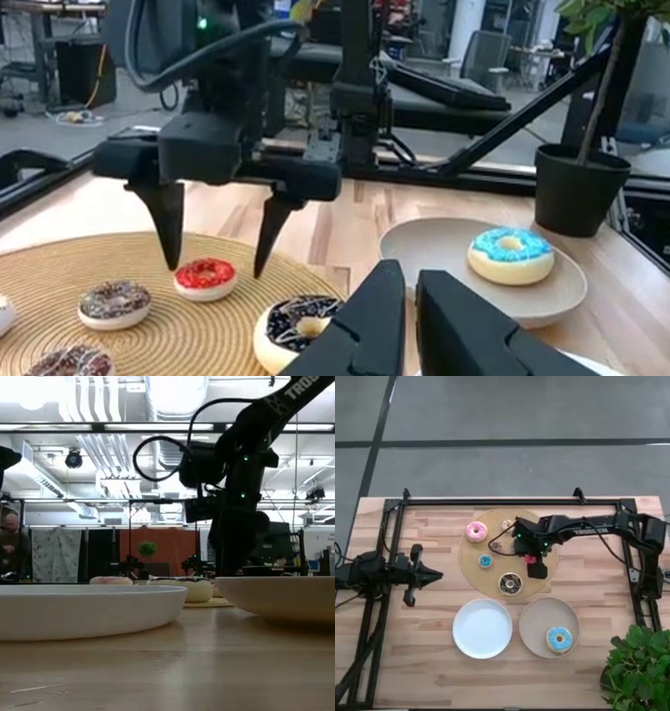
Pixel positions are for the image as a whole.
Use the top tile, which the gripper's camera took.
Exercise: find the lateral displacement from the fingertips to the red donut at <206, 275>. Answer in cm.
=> left by 15.7 centimetres
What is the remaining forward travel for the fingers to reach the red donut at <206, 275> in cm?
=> 29.0 centimetres
